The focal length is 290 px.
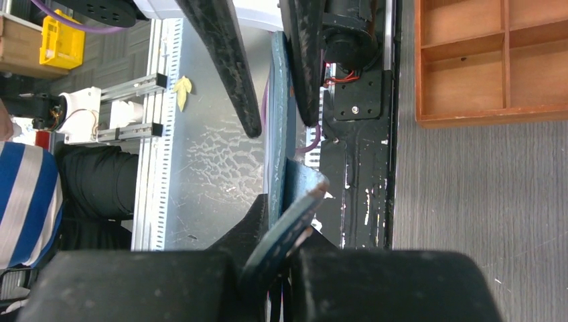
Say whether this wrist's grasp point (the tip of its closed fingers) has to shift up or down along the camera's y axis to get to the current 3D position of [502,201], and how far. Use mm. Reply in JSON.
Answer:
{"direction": "down", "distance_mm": 24}

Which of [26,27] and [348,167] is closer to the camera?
[348,167]

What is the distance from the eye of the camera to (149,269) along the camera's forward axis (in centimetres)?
3.3

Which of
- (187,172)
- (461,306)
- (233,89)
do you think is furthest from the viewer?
(187,172)

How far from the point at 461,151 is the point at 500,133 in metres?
0.044

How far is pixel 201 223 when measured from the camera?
1.890 ft

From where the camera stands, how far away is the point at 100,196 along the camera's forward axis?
0.796 meters

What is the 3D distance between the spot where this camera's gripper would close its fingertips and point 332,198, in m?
0.296

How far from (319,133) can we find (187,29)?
1.395 feet

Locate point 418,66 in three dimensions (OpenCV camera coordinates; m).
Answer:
(0.164, -0.116, 0.341)

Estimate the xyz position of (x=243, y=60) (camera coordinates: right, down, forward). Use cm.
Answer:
(-1.2, -3.3, 9.2)

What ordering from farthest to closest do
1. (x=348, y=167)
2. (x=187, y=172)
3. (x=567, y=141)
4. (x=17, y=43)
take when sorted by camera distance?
(x=17, y=43)
(x=187, y=172)
(x=348, y=167)
(x=567, y=141)

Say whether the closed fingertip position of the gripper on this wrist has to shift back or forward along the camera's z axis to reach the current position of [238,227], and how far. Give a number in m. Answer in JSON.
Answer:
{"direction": "back", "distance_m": 0.052}

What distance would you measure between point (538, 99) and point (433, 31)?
0.479 feet

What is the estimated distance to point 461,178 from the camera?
34.9 cm

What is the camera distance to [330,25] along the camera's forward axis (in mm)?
299

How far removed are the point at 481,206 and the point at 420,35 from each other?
21.5 centimetres

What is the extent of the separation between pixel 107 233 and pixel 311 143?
737 millimetres

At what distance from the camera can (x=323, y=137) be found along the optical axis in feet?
1.467

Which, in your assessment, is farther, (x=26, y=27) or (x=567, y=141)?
(x=26, y=27)

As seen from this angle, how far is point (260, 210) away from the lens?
116 mm

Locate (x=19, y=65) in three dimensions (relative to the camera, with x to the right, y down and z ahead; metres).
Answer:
(-2.423, -0.918, 2.661)

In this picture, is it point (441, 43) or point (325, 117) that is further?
point (325, 117)

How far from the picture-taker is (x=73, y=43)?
8.950ft

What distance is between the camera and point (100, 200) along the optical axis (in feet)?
2.622

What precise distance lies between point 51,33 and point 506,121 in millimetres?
3555

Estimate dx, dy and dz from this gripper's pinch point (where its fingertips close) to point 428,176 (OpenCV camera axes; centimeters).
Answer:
(19.2, -0.2, 21.9)
